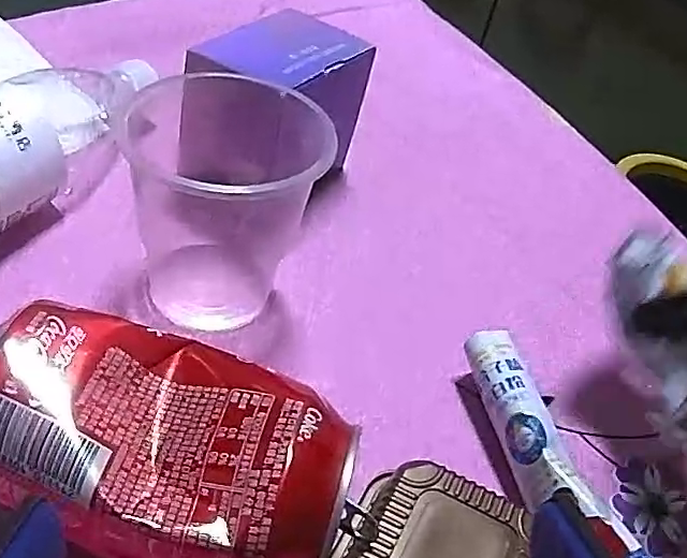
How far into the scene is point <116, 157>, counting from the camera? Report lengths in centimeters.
Approximately 32.1cm.

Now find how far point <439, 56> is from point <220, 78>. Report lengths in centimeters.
Looks like 26.2cm.

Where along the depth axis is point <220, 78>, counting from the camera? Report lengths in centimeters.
I'd estimate 25.4cm.

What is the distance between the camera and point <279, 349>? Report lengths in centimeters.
Roughly 26.0cm.

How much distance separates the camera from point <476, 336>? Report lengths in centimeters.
Approximately 26.1cm.

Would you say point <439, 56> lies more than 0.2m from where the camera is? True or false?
True.

